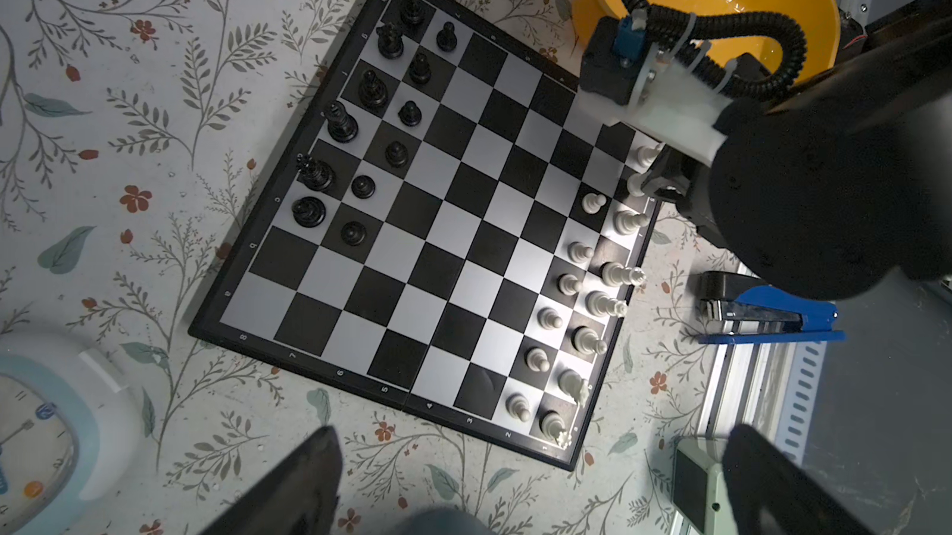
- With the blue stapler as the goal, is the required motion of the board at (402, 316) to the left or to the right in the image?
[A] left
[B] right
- B
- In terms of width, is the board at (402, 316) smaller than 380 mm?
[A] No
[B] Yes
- B
